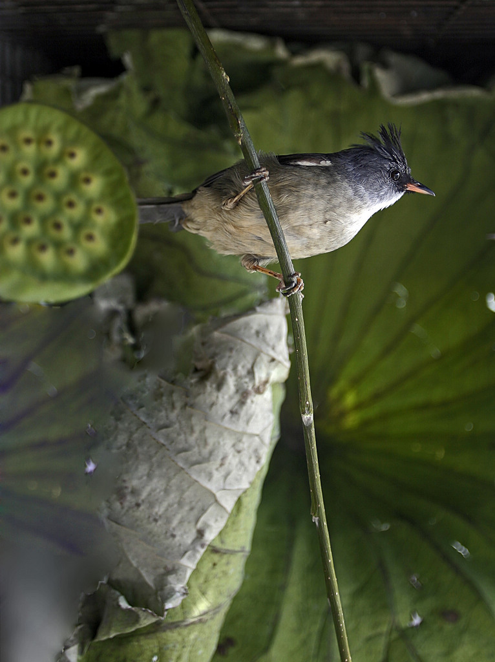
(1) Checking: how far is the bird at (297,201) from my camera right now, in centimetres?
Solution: In camera coordinates, the bird at (297,201) has a depth of 21.1 centimetres.
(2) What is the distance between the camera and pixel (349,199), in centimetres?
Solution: Pixel (349,199) is at a depth of 21.2 centimetres.
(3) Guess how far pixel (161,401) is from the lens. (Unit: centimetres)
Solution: The camera sees pixel (161,401) at a depth of 25.8 centimetres.
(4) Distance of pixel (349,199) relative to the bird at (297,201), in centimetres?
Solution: Going straight from the bird at (297,201) to pixel (349,199) covers 1.5 centimetres.
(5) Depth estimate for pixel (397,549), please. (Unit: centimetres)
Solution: From the look of it, pixel (397,549) is 31.7 centimetres from the camera.
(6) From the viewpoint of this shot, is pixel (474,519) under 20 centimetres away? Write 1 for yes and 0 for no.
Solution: 0
